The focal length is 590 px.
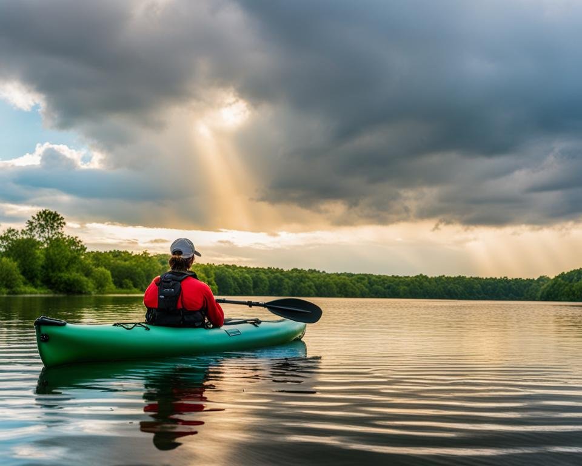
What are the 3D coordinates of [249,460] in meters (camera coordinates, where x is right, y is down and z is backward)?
(-0.27, 1.47, -3.84)

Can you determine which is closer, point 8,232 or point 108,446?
point 108,446

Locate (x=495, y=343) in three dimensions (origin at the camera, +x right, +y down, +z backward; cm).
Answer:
(523, 282, -1522)

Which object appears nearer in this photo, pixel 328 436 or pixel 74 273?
pixel 328 436

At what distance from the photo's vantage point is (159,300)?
9.61m

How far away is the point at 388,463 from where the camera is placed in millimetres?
3824

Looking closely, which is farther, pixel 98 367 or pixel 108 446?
pixel 98 367

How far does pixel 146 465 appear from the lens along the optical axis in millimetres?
3662

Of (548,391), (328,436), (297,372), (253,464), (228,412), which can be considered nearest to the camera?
(253,464)

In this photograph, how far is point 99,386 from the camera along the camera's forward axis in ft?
23.0

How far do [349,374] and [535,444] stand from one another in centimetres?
428

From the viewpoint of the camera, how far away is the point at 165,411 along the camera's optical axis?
18.0ft

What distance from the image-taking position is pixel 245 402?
19.7 ft

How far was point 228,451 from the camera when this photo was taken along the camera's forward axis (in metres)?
4.03

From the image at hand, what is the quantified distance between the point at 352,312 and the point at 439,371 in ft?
85.6

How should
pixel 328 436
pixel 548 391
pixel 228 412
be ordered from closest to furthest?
1. pixel 328 436
2. pixel 228 412
3. pixel 548 391

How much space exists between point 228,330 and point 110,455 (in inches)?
284

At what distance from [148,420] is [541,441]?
10.3ft

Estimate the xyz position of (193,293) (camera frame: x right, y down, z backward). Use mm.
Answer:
(-1581, 990, -9656)

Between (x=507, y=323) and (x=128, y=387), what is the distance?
75.2 ft

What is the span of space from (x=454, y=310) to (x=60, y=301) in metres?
29.2

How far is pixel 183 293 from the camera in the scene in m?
9.60

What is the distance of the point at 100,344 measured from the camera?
895cm
